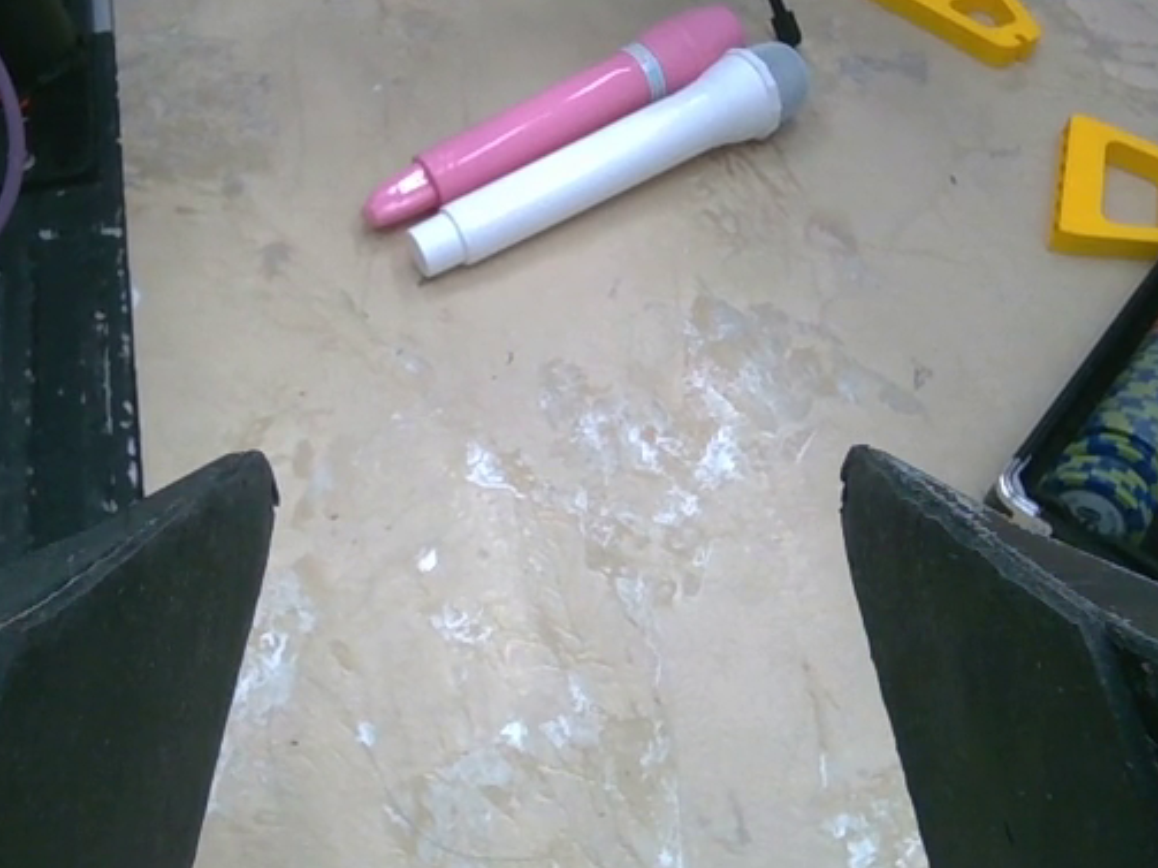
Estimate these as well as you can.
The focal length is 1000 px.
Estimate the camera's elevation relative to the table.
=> around 0.374 metres
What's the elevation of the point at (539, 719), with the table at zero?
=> around 0.000 metres
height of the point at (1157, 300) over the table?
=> around 0.031 metres
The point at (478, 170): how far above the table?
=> around 0.022 metres
